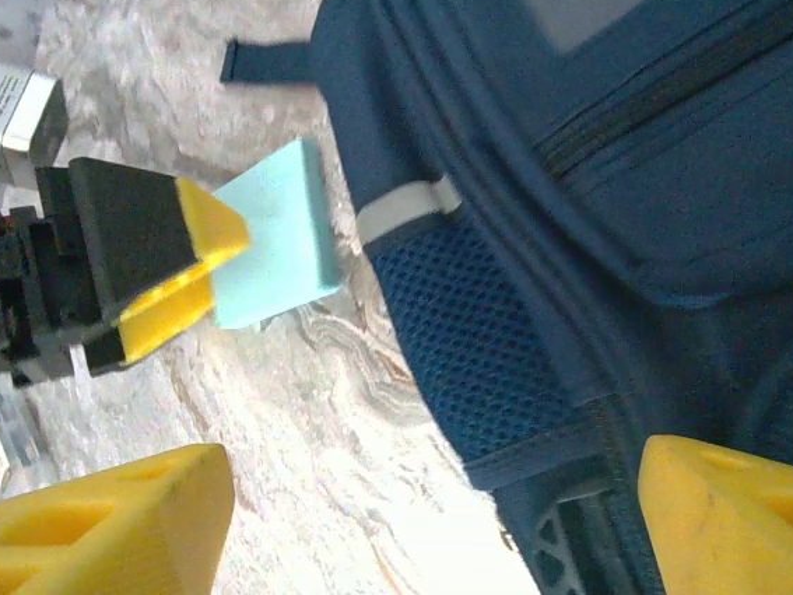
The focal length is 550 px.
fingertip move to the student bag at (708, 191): Right by 5.5 centimeters, then up by 3.8 centimeters, then forward by 3.6 centimeters.
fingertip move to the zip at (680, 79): Right by 5.3 centimeters, then up by 5.7 centimeters, then forward by 5.2 centimeters.
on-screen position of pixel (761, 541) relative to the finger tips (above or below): Below.
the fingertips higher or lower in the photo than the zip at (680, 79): Lower.
